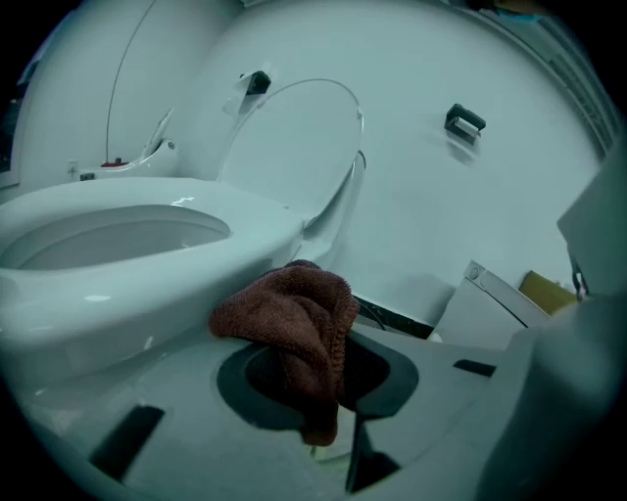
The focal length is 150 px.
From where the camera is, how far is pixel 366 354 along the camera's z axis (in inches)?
2.58

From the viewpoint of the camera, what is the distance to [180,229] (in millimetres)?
237

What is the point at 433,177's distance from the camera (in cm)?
50.4

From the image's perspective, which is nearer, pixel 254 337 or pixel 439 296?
pixel 254 337

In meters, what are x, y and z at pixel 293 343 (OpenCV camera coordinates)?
(-0.011, 0.054, 0.074)

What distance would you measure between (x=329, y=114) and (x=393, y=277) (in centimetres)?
69.7

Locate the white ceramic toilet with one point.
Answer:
[118,285]

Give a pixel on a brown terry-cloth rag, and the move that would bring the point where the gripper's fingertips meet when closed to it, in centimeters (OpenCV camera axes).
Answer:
(293, 312), offset (-2.0, -1.4, -2.5)

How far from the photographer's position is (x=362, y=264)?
0.694 meters

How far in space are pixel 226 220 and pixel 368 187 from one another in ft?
1.917

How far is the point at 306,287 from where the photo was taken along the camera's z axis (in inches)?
3.84

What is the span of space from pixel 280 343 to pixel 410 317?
88.2 cm

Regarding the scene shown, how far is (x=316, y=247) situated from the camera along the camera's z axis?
25.4 cm

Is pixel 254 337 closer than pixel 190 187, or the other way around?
pixel 254 337

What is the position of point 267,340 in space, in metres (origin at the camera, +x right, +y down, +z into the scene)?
(-0.025, 0.051, 0.072)

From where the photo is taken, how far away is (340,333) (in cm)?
8.3

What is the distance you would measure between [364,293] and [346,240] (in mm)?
297

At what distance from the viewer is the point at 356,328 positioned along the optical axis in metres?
0.090

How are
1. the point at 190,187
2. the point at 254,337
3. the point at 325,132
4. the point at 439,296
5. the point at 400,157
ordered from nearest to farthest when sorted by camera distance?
1. the point at 254,337
2. the point at 190,187
3. the point at 325,132
4. the point at 400,157
5. the point at 439,296
